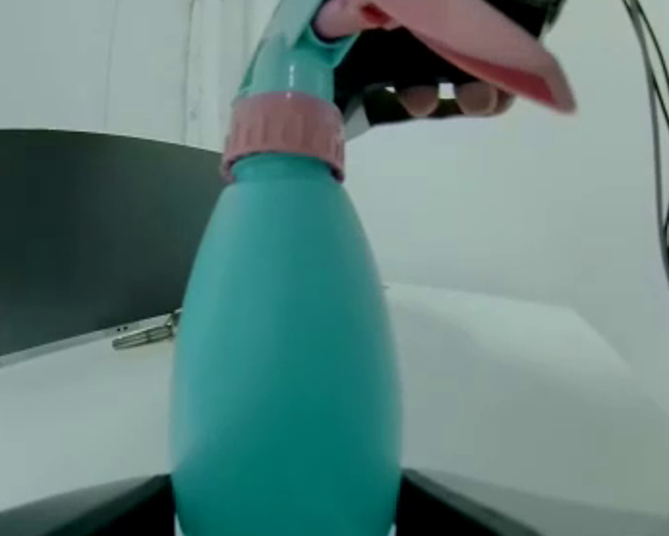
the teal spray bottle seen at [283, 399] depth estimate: 5 cm
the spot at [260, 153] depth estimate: 7 cm
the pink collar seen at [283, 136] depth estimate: 6 cm
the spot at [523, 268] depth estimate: 66 cm
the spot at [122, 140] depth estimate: 29 cm
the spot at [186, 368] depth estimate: 5 cm
